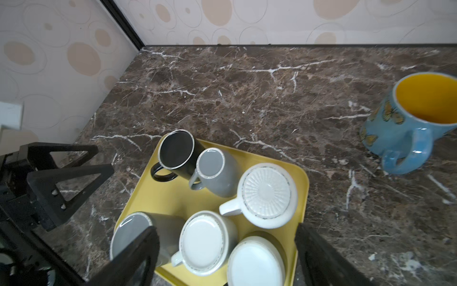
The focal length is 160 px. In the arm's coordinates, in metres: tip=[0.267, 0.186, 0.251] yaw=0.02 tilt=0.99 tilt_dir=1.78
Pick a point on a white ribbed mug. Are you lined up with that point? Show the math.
White ribbed mug: at (267, 193)
Where the gripper would land if it went straight down: (256, 233)
Offset right in the image: about 0.021 m
Offset up in the image: about 0.051 m
Image right, in the arm's axes = (cos(yaw), sin(yaw)) = (cos(0.02), sin(0.02)) = (1.000, 0.020)
Image up, in the arm's axes = (-sin(yaw), cos(yaw)) = (-0.020, 1.000)
Move = offset right * image right + offset up * image up = 0.021 * (1.000, 0.020) + 0.051 * (-0.020, 1.000) = (0.020, 0.051) m
Goal = tip + move = (0.267, 0.186) + (0.020, 0.051) = (0.287, 0.237) m
Length of the move = sqrt(0.020^2 + 0.051^2) = 0.055 m
Lined up (within 0.02 m)? 0.055 >= 0.02, so no
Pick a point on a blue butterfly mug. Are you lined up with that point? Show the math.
Blue butterfly mug: at (407, 124)
Where the gripper would land if it went straight down: (256, 233)
Offset right in the image: about 0.223 m
Offset up in the image: about 0.124 m
Image right, in the arm's axes = (cos(yaw), sin(yaw)) = (cos(0.02), sin(0.02)) = (1.000, 0.020)
Image up, in the arm's axes = (-sin(yaw), cos(yaw)) = (-0.020, 1.000)
Move = offset right * image right + offset up * image up = 0.223 * (1.000, 0.020) + 0.124 * (-0.020, 1.000) = (0.221, 0.128) m
Goal = tip + move = (0.267, 0.186) + (0.221, 0.128) = (0.488, 0.314) m
Length of the move = sqrt(0.221^2 + 0.128^2) = 0.255 m
Lined up (within 0.02 m)? 0.255 >= 0.02, so no
